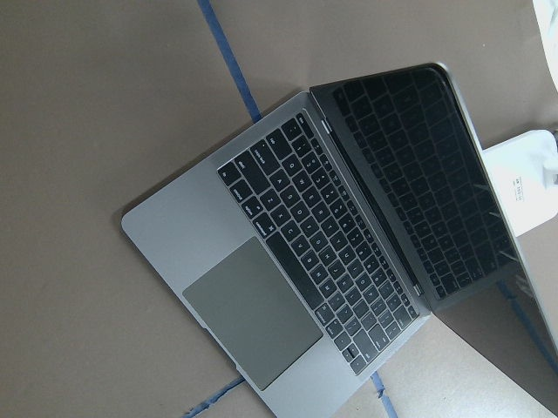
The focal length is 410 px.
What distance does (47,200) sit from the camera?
0.320 meters

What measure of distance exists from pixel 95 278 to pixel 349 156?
257mm

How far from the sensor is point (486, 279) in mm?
303

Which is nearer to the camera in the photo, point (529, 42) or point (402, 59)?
point (402, 59)

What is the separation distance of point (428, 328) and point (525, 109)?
1.012ft

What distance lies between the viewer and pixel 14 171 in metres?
0.309

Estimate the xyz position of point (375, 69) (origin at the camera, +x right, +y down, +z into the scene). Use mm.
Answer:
(101, -150, 427)

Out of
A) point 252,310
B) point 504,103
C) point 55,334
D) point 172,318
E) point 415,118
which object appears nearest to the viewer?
point 415,118

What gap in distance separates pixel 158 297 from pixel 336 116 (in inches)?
9.04

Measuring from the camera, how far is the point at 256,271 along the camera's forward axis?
1.290 ft

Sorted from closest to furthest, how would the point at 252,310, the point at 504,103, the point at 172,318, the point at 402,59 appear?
1. the point at 172,318
2. the point at 252,310
3. the point at 402,59
4. the point at 504,103

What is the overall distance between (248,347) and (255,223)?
0.402ft

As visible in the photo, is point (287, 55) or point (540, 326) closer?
point (540, 326)

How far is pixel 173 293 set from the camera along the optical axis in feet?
1.206

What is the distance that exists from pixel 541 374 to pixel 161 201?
33.4 centimetres

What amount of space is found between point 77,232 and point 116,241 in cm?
3.1

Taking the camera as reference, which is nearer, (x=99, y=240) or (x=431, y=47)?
(x=99, y=240)

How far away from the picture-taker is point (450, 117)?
0.747 feet

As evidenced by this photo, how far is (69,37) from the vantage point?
31.3 cm

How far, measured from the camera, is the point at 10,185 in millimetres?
309

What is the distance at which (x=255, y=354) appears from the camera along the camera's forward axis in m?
0.402

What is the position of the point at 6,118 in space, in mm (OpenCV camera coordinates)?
(-205, -70, 303)

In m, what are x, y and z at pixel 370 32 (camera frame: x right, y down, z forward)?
(0.094, -0.185, 0.419)
